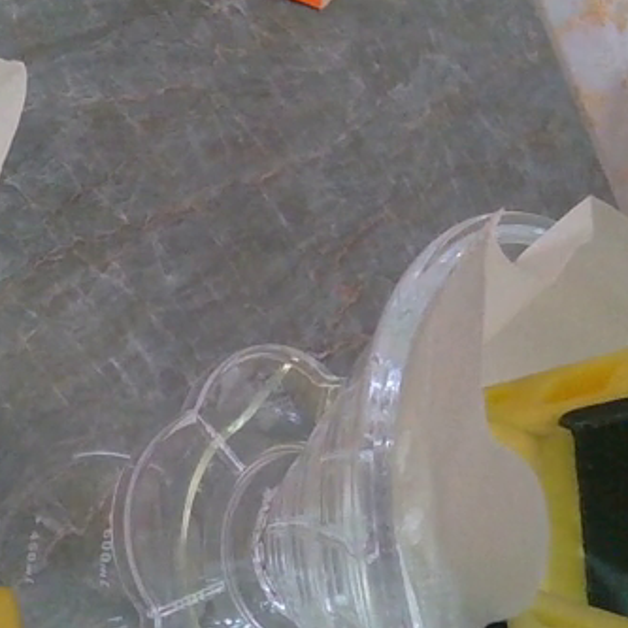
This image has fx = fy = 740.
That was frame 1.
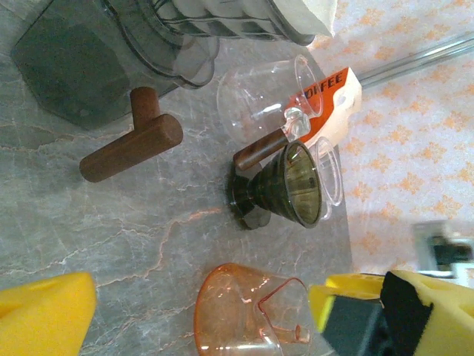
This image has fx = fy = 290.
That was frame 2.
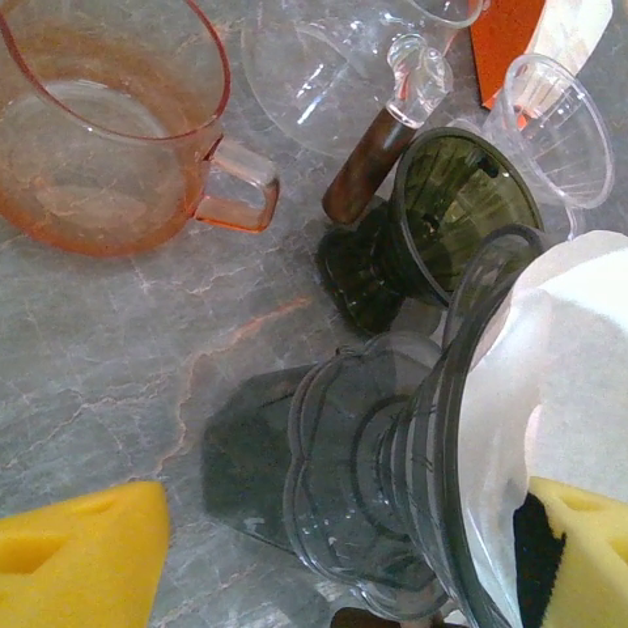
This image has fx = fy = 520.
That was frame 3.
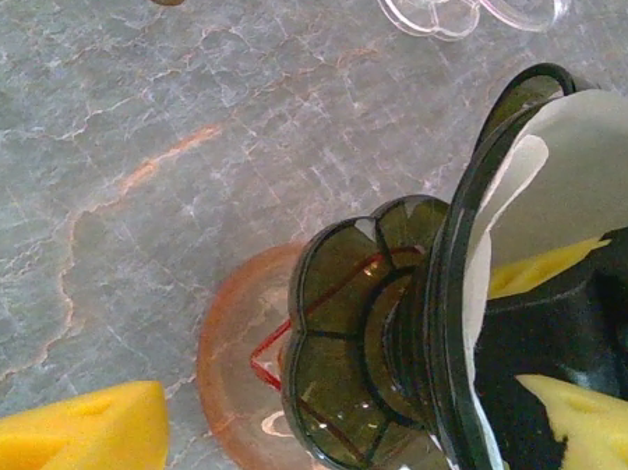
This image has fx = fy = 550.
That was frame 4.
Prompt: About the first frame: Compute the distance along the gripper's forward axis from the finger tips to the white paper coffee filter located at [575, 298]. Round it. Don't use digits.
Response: two inches

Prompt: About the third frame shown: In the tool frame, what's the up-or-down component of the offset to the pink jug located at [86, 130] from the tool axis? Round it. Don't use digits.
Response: up by two inches

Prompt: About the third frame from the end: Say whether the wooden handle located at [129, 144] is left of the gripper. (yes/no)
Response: yes

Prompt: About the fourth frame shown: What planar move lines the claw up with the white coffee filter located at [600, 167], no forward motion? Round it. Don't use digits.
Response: right by two inches and up by one inch

